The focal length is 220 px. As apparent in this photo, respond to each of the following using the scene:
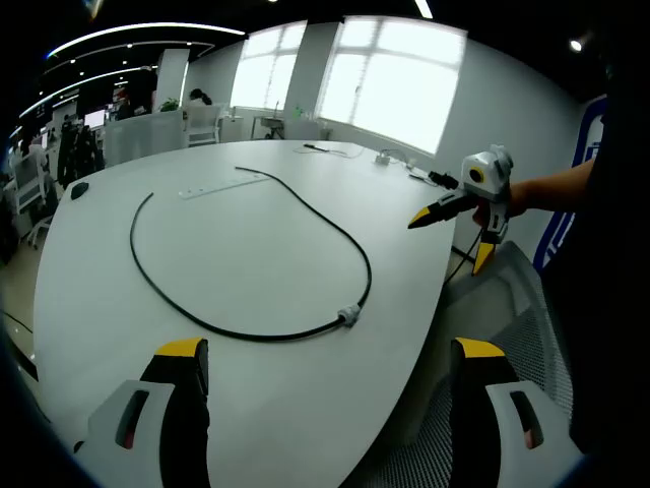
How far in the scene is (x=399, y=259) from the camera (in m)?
0.433

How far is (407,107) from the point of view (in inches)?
80.53

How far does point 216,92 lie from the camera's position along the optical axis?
3722 mm

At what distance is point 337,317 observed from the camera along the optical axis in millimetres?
279

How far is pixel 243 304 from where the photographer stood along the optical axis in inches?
10.16

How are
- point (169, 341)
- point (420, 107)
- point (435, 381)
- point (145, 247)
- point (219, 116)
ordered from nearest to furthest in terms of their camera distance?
point (169, 341) < point (435, 381) < point (145, 247) < point (420, 107) < point (219, 116)

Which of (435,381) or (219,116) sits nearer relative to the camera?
(435,381)

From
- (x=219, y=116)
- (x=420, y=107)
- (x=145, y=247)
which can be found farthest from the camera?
(x=219, y=116)

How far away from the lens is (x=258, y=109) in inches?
132.35

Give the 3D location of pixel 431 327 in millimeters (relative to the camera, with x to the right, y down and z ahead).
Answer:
(174, 139, 317)

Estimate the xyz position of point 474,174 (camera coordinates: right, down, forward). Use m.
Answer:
(0.217, -0.106, 0.253)

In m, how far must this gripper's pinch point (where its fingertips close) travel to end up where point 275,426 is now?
0.128

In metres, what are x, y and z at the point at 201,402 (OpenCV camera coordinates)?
(-0.046, 0.057, 0.053)

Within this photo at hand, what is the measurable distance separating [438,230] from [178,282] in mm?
691

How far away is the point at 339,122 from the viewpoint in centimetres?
265.5

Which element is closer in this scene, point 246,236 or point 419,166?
point 246,236

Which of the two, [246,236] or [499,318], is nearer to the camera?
[499,318]

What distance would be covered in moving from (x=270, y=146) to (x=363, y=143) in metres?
1.838

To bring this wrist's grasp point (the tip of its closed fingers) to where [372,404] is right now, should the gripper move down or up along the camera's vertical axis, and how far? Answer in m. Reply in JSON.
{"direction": "down", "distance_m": 0.114}

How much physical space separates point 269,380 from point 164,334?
137 mm

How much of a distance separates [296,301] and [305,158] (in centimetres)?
87.1

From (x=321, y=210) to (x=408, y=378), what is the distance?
1.382ft

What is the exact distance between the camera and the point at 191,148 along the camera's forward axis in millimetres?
836

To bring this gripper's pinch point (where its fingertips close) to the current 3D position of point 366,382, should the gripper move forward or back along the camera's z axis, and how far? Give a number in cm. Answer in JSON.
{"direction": "forward", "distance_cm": 9.1}

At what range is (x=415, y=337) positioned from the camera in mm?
274

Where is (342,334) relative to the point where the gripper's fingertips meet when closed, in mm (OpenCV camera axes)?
(15, 55, 142)

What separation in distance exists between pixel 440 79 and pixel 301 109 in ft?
6.973
